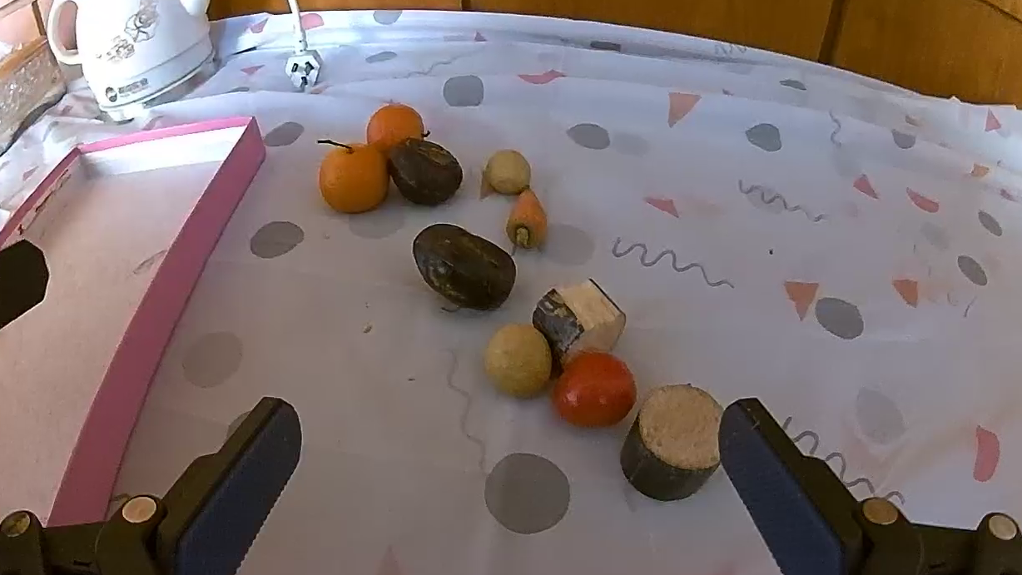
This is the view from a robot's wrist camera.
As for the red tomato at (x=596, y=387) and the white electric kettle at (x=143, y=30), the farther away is the white electric kettle.
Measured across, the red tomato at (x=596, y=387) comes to 3.0 centimeters.
